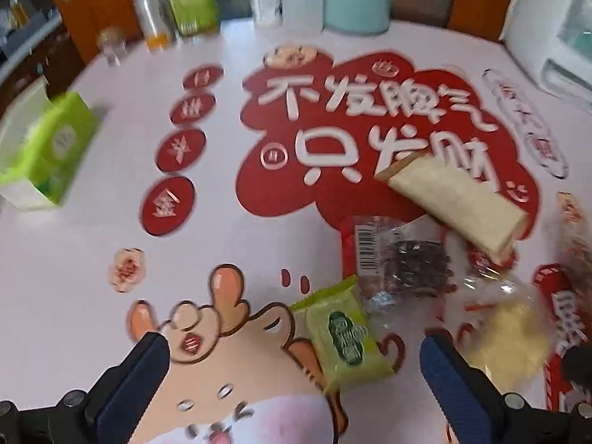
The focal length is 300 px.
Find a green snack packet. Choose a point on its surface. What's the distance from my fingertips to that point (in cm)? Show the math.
Where the fingertips would meet: at (290, 328), depth: about 13.1 cm
Green snack packet: at (351, 359), depth: about 17.6 cm
Ahead = object depth - fingertip depth = 17.6 - 13.1 = 4.5 cm
Right of the fingertips: about 3.8 cm
Down from the fingertips: about 3.3 cm
Distance = sqrt(ahead^2 + right^2 + down^2) = sqrt(4.5^2 + 3.8^2 + 3.3^2) = 6.8 cm
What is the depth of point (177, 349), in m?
0.199
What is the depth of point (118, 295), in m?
0.217
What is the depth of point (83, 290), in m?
0.220
